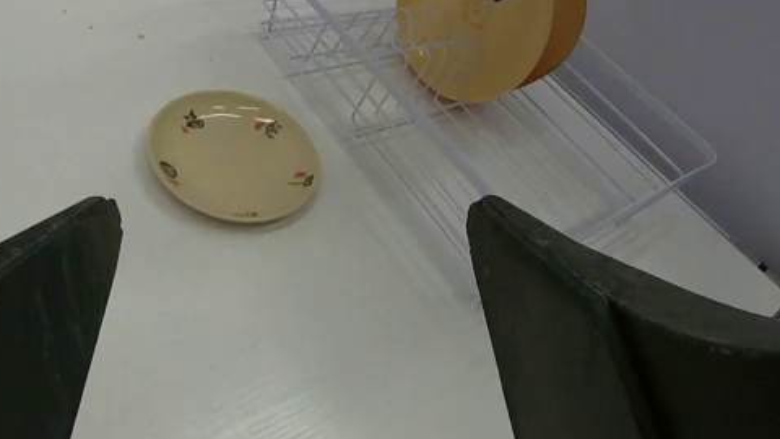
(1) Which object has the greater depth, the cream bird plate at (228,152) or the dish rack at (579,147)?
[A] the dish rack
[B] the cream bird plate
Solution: A
